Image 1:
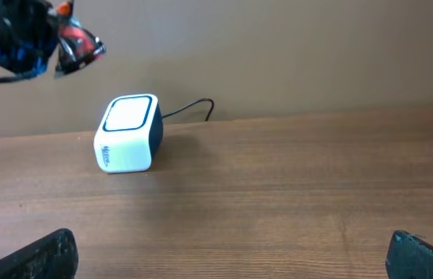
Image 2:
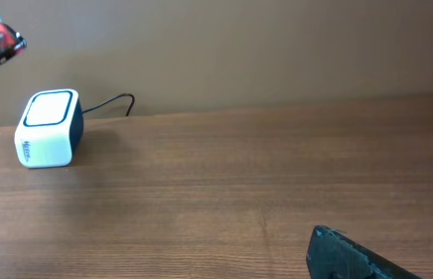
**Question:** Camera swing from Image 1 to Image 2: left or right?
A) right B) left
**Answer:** A

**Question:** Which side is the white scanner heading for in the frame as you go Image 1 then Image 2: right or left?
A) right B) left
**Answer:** B

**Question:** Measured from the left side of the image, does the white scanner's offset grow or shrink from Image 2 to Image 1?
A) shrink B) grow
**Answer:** B

